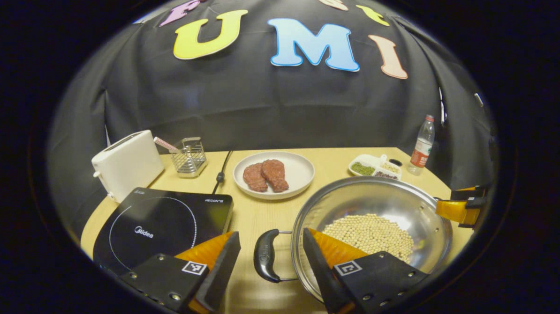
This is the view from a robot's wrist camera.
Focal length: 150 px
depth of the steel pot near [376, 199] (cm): 25.0
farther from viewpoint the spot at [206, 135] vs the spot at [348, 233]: spot at [206, 135]
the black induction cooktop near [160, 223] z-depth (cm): 17.2
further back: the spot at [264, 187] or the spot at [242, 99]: spot at [242, 99]
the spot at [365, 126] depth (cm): 59.1
